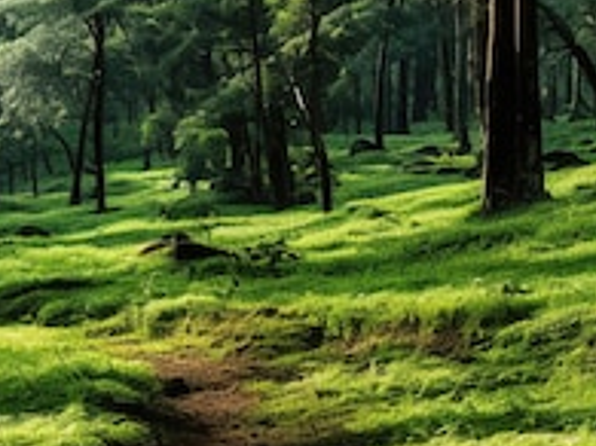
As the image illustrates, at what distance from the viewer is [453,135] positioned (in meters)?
60.2

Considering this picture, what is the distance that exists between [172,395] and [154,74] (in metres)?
41.2

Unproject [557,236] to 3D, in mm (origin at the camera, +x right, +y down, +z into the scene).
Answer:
(3649, 177, 18645)

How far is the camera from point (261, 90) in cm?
3703

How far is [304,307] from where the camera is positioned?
16.6m

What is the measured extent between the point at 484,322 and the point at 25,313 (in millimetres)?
7847

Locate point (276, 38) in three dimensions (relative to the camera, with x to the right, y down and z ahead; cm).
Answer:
(-65, -560, 3920)

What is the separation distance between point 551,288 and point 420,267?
3736mm

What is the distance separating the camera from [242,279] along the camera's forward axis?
1957 centimetres

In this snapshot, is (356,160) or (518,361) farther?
(356,160)

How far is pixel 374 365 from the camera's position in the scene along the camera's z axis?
43.5ft

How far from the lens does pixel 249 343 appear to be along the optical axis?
15659 mm

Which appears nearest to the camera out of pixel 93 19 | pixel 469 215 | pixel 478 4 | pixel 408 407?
pixel 408 407

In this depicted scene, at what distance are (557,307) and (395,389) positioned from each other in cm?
266

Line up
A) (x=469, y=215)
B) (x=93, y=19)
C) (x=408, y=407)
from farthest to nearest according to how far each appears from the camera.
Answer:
(x=93, y=19) > (x=469, y=215) > (x=408, y=407)

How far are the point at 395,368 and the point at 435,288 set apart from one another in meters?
3.23

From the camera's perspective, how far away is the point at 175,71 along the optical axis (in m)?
52.3

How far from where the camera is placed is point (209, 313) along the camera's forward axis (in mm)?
17261

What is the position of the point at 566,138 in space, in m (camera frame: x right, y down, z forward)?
(10.29, -3.26, 50.45)

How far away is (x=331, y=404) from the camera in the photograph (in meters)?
12.0

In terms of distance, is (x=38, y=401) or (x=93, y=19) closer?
(x=38, y=401)

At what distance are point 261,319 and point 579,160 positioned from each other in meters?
19.0
